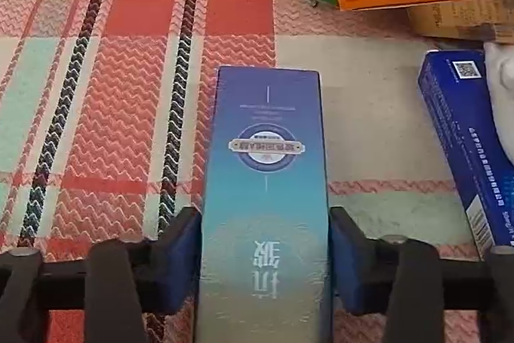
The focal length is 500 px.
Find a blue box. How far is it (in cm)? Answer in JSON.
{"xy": [264, 265], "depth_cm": 12.4}
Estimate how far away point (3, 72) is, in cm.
21.2
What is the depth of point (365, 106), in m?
0.204
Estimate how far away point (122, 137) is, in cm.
19.1
